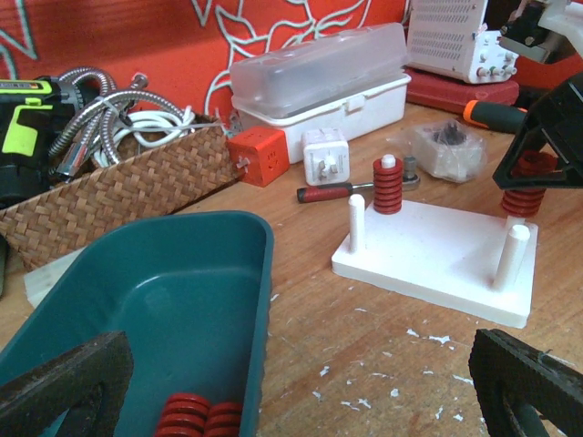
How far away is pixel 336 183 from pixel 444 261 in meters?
0.17

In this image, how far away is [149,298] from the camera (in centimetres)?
32.8

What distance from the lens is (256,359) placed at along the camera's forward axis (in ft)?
0.63

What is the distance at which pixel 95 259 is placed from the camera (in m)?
0.30

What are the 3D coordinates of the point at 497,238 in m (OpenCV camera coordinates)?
(0.182, 0.014, 0.321)

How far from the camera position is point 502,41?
0.25 meters

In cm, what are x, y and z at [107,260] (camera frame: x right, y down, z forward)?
(-16.9, 3.4, 31.4)

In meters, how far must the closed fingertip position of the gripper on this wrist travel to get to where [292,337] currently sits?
0.19

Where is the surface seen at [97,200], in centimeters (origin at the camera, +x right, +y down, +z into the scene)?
(-21.4, -2.4, 37.8)

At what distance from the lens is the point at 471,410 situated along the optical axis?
0.22 meters

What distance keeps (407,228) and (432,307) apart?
0.293 feet

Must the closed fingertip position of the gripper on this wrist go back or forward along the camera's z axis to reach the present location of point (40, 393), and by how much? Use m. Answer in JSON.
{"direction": "back", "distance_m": 0.031}

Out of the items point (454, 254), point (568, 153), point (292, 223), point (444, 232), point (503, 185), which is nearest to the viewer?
point (568, 153)

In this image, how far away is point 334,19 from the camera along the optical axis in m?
0.66

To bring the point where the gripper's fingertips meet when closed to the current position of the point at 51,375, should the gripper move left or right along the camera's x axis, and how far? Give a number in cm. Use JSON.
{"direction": "left", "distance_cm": 4.8}

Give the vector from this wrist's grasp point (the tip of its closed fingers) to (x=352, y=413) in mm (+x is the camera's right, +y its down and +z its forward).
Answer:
(34, 89, 131)

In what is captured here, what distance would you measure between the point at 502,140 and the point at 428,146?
0.517ft

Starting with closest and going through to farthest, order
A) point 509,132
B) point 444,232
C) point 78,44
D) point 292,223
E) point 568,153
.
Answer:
point 568,153, point 444,232, point 292,223, point 78,44, point 509,132

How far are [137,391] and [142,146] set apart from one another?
0.31m

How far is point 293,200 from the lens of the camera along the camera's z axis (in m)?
0.45

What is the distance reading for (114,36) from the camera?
0.50 m

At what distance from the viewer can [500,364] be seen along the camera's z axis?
0.08 m

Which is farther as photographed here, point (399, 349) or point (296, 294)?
point (296, 294)

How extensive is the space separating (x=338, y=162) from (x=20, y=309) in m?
0.37

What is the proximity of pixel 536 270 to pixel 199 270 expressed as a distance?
11.99 inches

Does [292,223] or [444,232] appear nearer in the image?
[444,232]

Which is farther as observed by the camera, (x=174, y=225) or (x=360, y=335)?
(x=174, y=225)
